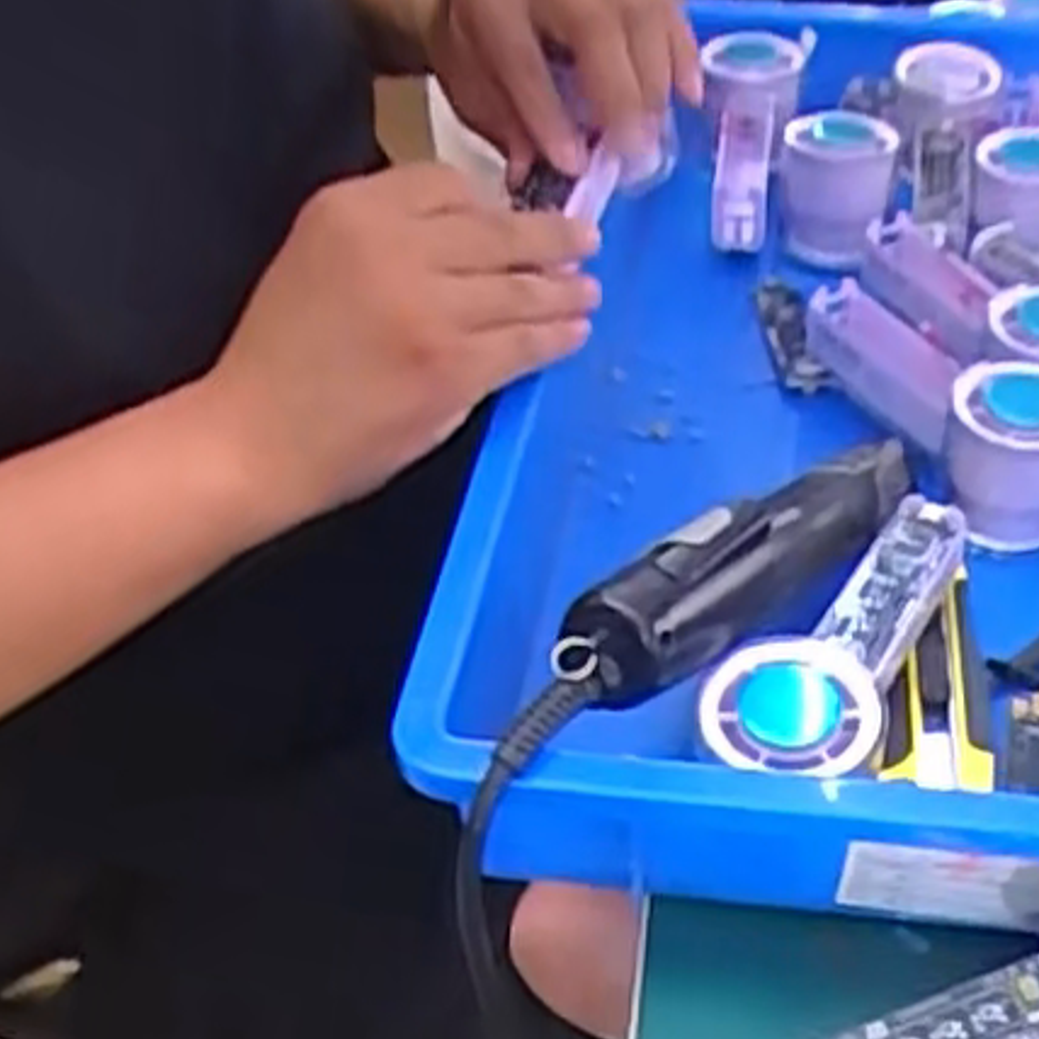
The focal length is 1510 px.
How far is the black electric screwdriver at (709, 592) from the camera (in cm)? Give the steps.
Edge pixels: (558, 678), (905, 450)
Actual size across the view: about 13.8 cm
Size in pixels = sqrt((905 - 558)^2 + (678 - 450)^2) = 415 px
Distance from the camera = focal length * actual size / size in pixels = 1510 * 13.8 / 415 = 50.2 cm
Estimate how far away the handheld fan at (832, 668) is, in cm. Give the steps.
Edge pixels: (706, 748), (965, 518)
Actual size across the view: about 11.4 cm
Size in pixels = sqrt((965 - 706)^2 + (748 - 518)^2) = 346 px
Distance from the camera = focal length * actual size / size in pixels = 1510 * 11.4 / 346 = 49.8 cm
